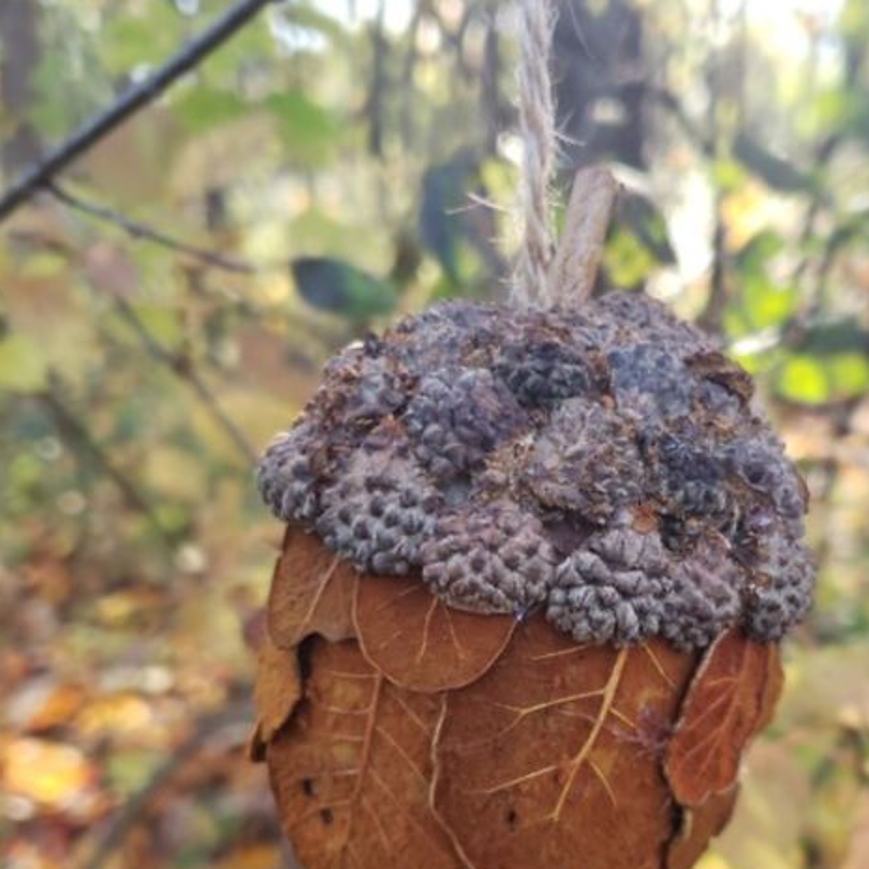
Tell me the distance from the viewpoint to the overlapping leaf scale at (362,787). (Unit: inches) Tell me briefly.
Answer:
9.5 in from the camera.
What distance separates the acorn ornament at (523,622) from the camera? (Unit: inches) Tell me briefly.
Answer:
Depth: 9.1 in.
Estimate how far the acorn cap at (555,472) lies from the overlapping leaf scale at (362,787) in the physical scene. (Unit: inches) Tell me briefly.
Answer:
Just about 2.3 in.
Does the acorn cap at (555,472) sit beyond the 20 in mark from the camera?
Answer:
no
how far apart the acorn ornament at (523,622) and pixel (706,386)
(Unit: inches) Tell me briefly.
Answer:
Somewhere around 2.1 in.
